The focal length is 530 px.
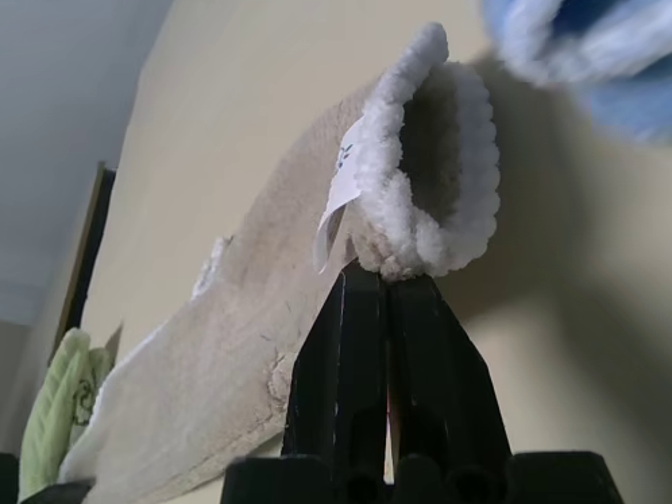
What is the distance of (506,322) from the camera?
158mm

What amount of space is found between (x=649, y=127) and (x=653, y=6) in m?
0.031

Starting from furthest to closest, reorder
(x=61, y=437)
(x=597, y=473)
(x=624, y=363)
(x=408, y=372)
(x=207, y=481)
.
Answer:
(x=61, y=437) → (x=207, y=481) → (x=624, y=363) → (x=408, y=372) → (x=597, y=473)

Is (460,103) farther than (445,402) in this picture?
Yes

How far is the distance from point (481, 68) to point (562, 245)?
8.9 centimetres

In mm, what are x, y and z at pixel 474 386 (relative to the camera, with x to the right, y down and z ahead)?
(22, 22, 87)

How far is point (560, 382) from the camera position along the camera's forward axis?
0.452ft

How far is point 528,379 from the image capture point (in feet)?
0.479

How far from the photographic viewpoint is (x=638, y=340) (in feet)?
0.408

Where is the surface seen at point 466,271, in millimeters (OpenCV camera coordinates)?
(44, 6, 179)

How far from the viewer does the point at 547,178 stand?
0.162 m

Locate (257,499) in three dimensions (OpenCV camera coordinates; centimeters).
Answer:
(-0.9, 2.9, 6.3)

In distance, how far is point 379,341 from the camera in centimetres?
9.7

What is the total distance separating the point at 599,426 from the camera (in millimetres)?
126

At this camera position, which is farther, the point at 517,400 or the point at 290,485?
the point at 517,400

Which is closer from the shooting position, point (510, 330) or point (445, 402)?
point (445, 402)

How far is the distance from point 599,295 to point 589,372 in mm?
20

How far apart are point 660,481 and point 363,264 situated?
0.252 feet

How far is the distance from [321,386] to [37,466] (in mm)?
579

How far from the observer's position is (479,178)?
0.463ft

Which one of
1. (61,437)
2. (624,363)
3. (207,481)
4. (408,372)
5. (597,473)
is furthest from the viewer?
(61,437)

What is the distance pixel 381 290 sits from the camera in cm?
11.3

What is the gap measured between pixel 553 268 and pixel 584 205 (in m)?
0.019
